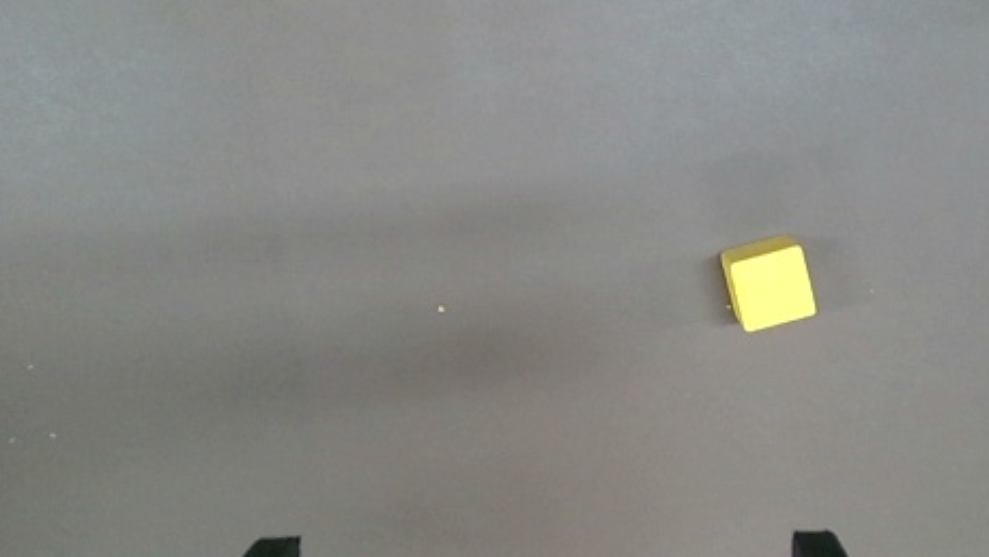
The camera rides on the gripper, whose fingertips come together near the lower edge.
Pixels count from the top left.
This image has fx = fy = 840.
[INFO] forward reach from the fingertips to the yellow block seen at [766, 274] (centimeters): 39
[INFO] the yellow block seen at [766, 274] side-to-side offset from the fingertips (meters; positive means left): -0.12
